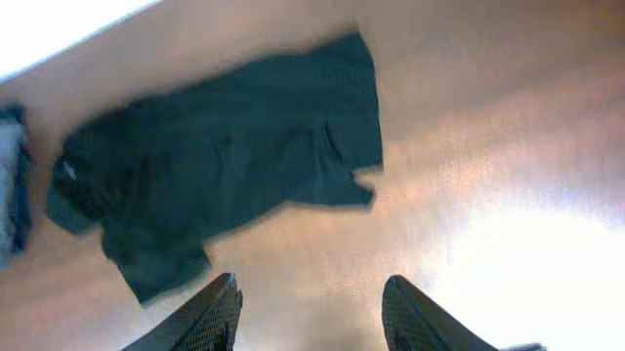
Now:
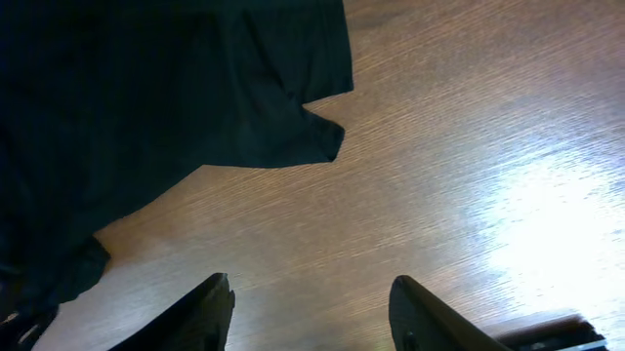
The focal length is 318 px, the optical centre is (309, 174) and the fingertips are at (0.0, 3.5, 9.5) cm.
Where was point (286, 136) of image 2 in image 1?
[340, 188]
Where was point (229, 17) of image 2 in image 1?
[317, 124]
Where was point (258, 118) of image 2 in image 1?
[325, 175]
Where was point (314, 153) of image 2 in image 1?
[357, 199]
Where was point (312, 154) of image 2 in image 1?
[355, 200]
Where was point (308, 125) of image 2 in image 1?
[354, 181]
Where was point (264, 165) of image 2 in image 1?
[326, 202]
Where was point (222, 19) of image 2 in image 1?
[312, 125]
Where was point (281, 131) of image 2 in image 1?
[338, 184]
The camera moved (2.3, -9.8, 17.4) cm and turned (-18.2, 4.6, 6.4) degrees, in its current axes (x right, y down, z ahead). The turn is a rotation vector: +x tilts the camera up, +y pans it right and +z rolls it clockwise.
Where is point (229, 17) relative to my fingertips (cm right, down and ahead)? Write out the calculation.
Same point in image 1: (317, 124)
Lens distortion: small
Without the rotation = (317, 124) rotated by (18.2, -4.6, -6.4) degrees = (278, 12)
Shift in x = 278 − 229 = 49 px
Pixels from centre = 278 − 309 = -31 px
Depth = (focal length × move right − pixels from centre × move ahead) ÷ shift = (318 × 2.3 − (-31) × 17.4) ÷ 49 = (731.4 − (-539.4)) ÷ 49 = 1270.8 ÷ 49 = 25.9 cm
Right of the camera ≈ -6.5 cm
Down from the camera ≈ -13.0 cm
From the fingertips = (right, down, depth) − fingertips = (-6.5, -13.0, 25.9) − (0.0, 3.5, 9.5) = (-6.5, -16.5, 16.4) cm
If I closed now, would that point be between the fingertips? no
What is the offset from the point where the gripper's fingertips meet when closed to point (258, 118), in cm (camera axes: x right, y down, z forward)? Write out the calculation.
Same point in image 1: (325, 175)
Lens distortion: small
Without the rotation = (325, 175) rotated by (18.2, -4.6, -6.4) degrees = (294, 70)
Shift in y = 70 − 118 = -48 px
Pixels from centre = 70 − 174 = -104 px
Depth = (focal length × move down − pixels from centre × move ahead) ÷ shift = (318 × (-9.8) − (-104) × 17.4) ÷ (-48) = (-3116.4 − (-1809.6)) ÷ (-48) = -1306.8 ÷ (-48) = 27.2 cm
Right of the camera = (x − centre x) × depth ÷ focal length = (258 − 309) × 27.2 ÷ 318 = -4.4 cm
Down from the camera = (y − centre y) × depth ÷ focal length = (118 − 174) × 27.2 ÷ 318 = -4.8 cm
From the fingertips = (right, down, depth) − fingertips = (-4.4, -4.8, 27.2) − (0.0, 3.5, 9.5) = (-4.4, -8.3, 17.7) cm
If I closed now, would that point be between the fingertips? no
